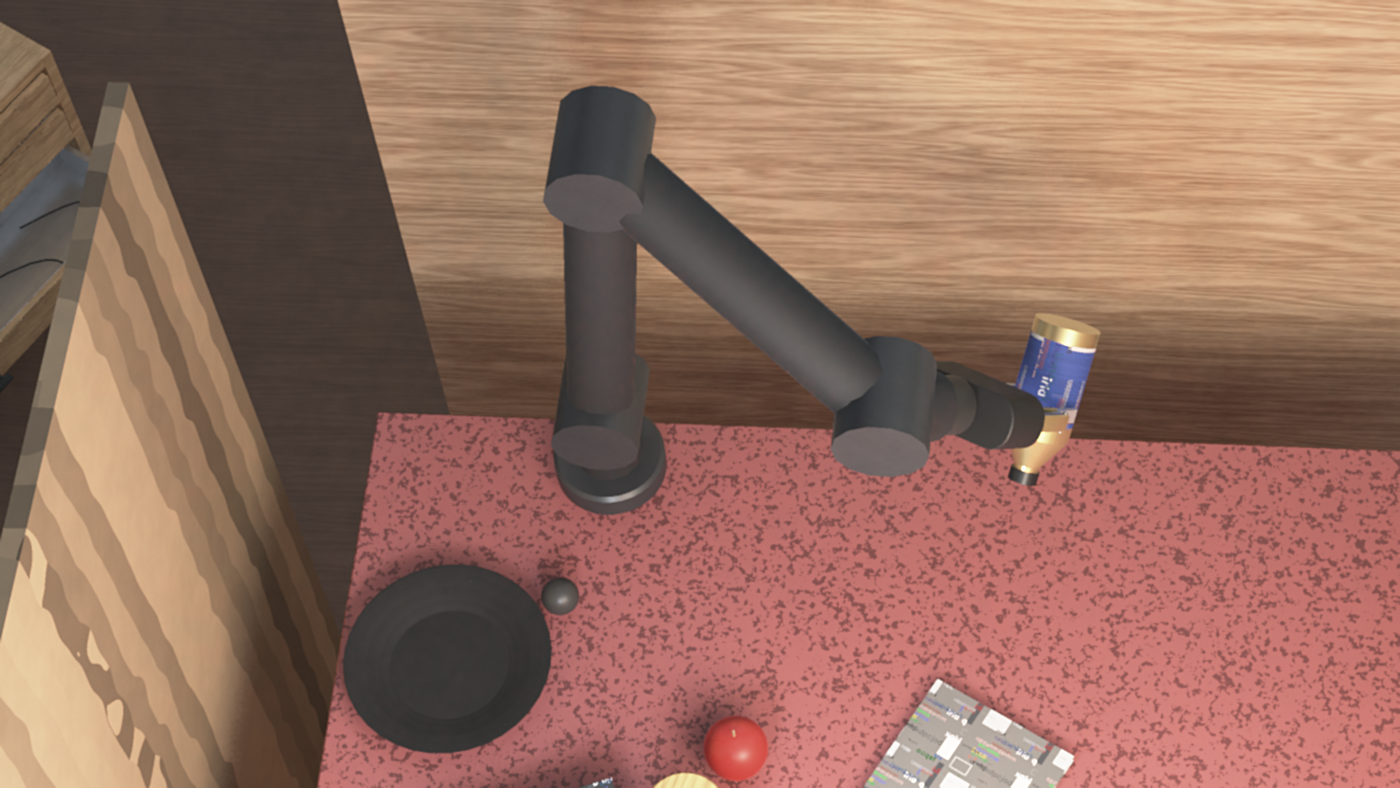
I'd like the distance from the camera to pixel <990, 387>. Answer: ~9.0 feet
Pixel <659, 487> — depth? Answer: ~10.0 feet
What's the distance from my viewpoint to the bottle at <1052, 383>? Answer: ~9.3 feet
